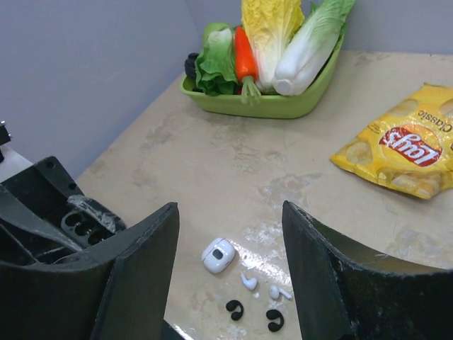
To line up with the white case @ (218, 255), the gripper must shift left.
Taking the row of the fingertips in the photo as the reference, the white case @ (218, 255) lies below it.
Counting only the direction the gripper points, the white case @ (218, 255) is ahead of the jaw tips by 10 centimetres.
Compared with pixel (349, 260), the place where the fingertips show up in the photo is higher.
